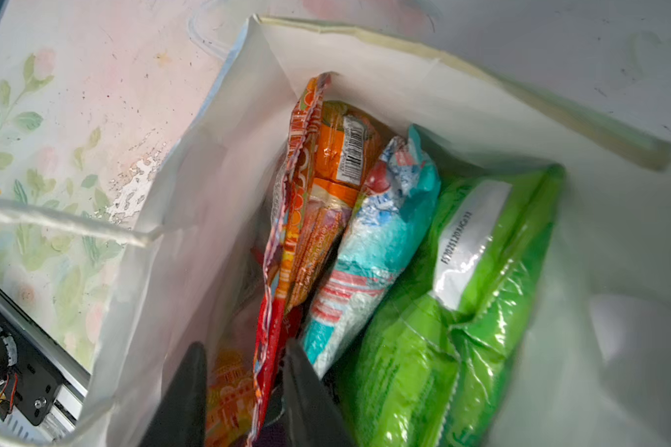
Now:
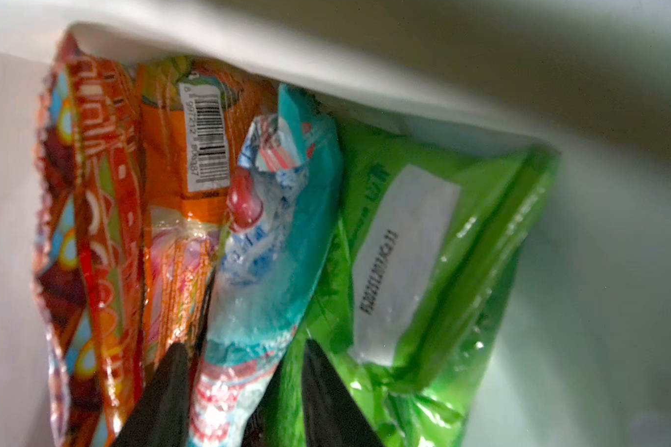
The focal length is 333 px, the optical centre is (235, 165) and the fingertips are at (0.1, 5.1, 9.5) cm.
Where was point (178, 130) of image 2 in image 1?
[337, 142]
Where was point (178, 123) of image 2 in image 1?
[339, 138]
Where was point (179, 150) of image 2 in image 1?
[335, 154]
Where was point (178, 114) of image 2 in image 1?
[340, 133]
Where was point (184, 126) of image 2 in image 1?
[342, 140]
